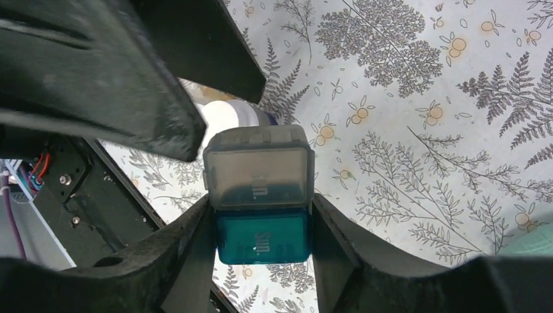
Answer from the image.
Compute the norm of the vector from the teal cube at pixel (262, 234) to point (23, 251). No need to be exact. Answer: approx. 48 centimeters
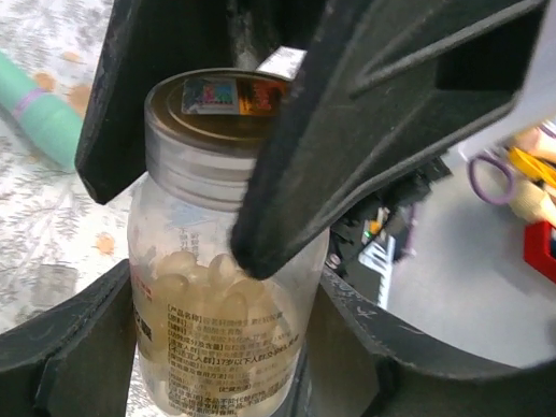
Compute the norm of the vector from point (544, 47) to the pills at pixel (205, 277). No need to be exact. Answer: approx. 41 centimeters
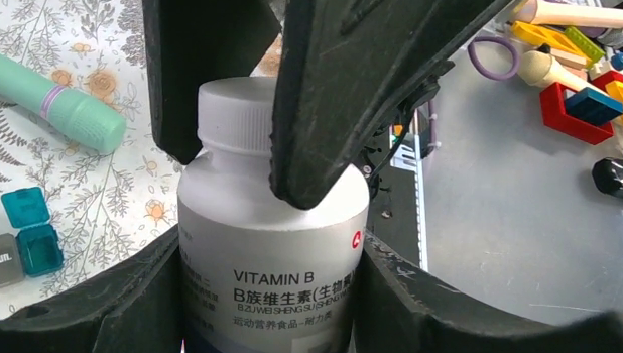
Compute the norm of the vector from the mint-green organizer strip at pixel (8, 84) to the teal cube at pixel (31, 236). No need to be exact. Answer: approx. 15 centimeters
